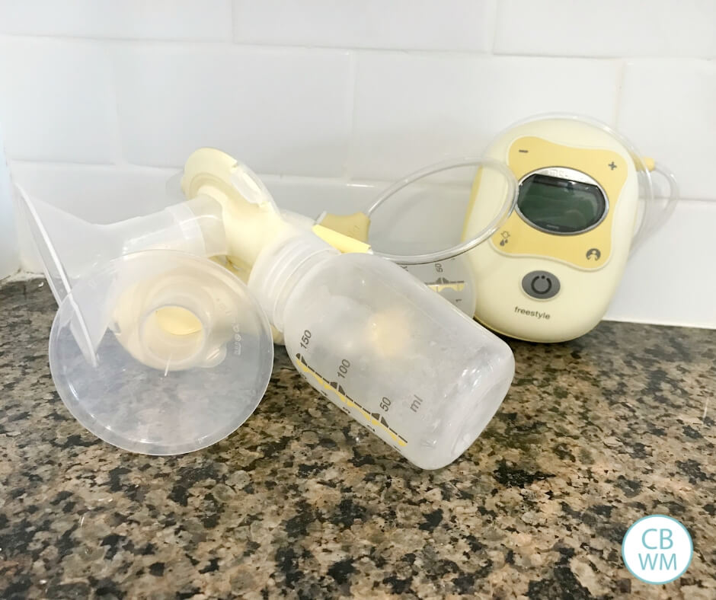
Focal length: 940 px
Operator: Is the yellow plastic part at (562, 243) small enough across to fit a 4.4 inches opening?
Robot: Yes.
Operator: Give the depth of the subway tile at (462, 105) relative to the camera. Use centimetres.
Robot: Approx. 52.2 centimetres.
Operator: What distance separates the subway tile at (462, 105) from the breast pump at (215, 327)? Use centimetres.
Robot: Approx. 20.3 centimetres.
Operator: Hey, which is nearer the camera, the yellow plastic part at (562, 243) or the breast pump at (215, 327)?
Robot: The breast pump.
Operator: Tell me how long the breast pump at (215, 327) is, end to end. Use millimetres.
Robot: Approx. 207 millimetres.
